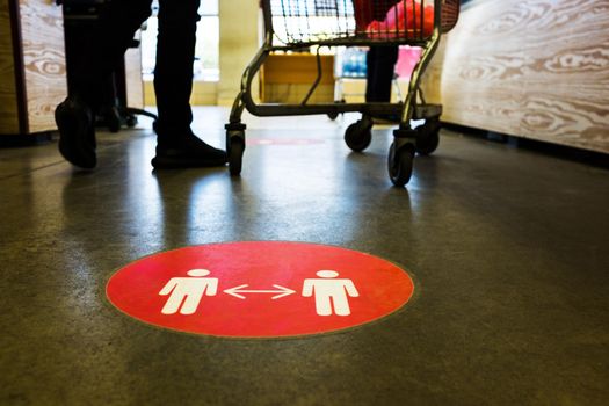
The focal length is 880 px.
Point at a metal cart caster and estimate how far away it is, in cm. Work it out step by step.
Pixel: (401, 157)
Endpoints: (397, 186), (405, 130)
Apparent span = sqrt((405 - 397)^2 + (186 - 130)^2) = 57 px
Actual span ≈ 14.6 cm
Depth = focal length * actual span / apparent span = 880 * 14.6 / 57 = 225.4 cm
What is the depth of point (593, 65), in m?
2.79
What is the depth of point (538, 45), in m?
3.19
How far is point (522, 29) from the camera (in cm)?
335.4
